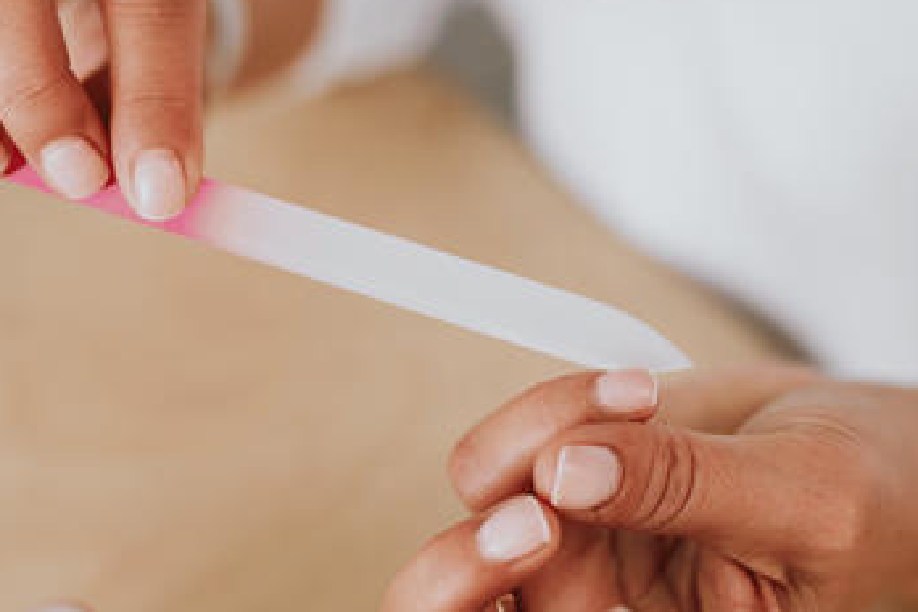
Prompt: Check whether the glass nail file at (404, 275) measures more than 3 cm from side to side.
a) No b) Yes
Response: a) No

